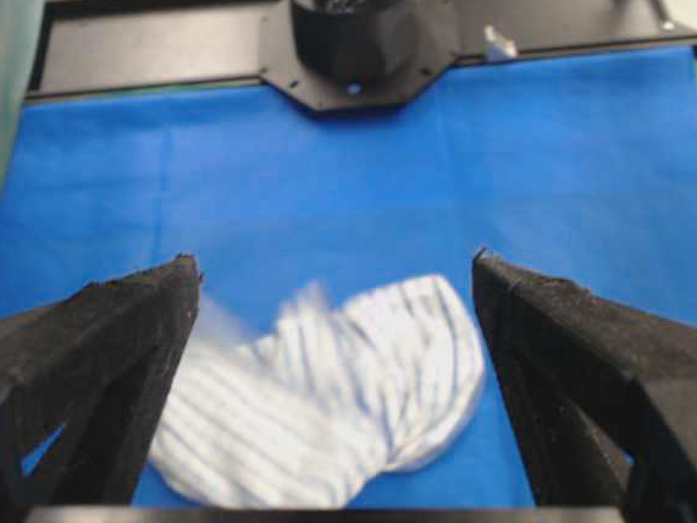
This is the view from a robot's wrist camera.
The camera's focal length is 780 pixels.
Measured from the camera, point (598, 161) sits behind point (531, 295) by fifty-eight centimetres.
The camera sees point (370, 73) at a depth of seventy-five centimetres.
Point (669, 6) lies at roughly eighty-two centimetres from the camera.
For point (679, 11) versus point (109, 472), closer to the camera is point (109, 472).
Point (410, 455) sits fifty-five centimetres from the camera.
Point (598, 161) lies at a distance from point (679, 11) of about twenty-four centimetres.
